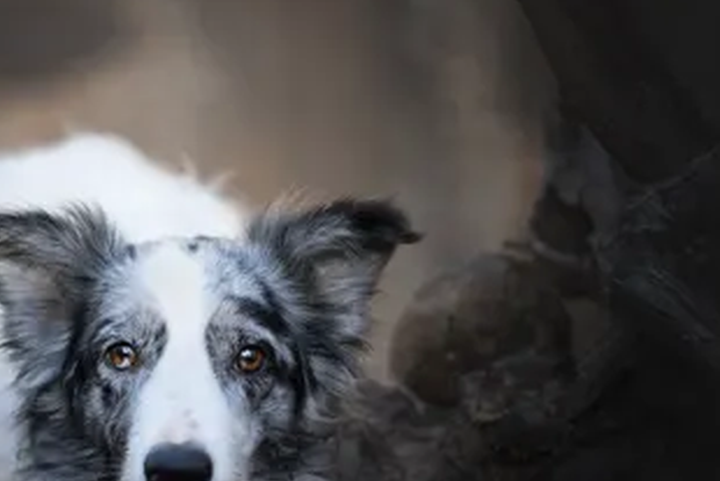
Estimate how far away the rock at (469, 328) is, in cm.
253.9
